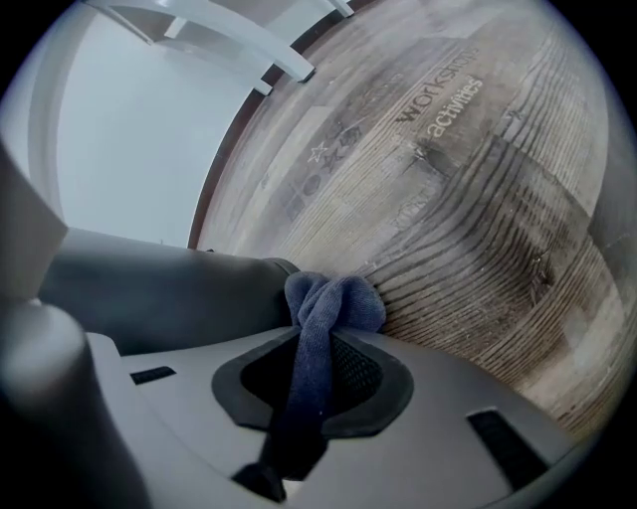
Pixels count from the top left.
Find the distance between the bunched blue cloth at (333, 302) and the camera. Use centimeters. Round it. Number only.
8
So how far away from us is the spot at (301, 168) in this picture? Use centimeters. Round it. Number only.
21
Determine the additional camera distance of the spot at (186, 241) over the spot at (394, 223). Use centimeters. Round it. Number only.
97
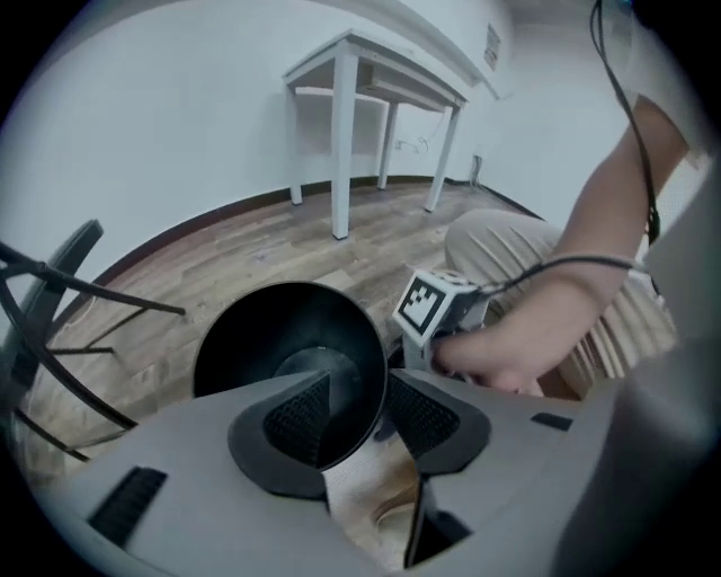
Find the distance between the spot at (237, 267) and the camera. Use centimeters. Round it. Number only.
58
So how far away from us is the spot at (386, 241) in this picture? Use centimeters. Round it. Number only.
76
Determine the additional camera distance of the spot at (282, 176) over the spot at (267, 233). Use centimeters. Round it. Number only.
16
